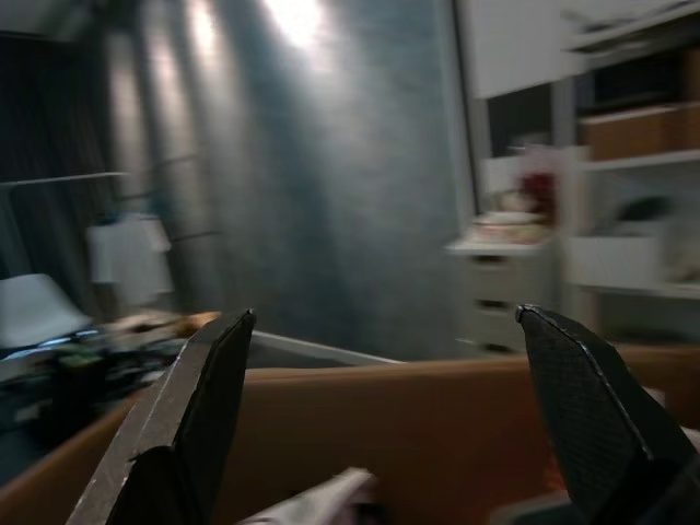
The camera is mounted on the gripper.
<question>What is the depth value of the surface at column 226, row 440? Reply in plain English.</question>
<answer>The distance between the lens and the surface at column 226, row 440 is 3.4 inches.</answer>
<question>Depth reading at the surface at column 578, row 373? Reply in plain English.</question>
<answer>In camera coordinates, the surface at column 578, row 373 has a depth of 3.3 inches.</answer>
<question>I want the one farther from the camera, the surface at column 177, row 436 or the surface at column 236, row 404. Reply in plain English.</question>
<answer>Out of the surface at column 177, row 436 and the surface at column 236, row 404, the one further from the camera is the surface at column 236, row 404.</answer>
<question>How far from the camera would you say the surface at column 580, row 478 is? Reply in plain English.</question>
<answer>The surface at column 580, row 478 lies at roughly 3.2 inches from the camera.</answer>
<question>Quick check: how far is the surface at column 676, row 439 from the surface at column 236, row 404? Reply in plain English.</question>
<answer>Between the surface at column 676, row 439 and the surface at column 236, row 404, the distance is 3.1 inches.</answer>
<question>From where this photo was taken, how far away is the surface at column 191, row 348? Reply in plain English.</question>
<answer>The camera sees the surface at column 191, row 348 at a depth of 3.4 inches.</answer>
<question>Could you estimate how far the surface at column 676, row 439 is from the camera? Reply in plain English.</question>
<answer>The surface at column 676, row 439 is at a depth of 2.7 inches.</answer>
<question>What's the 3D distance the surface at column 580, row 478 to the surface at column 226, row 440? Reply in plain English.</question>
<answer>The actual distance between the surface at column 580, row 478 and the surface at column 226, row 440 is close to 2.7 inches.</answer>
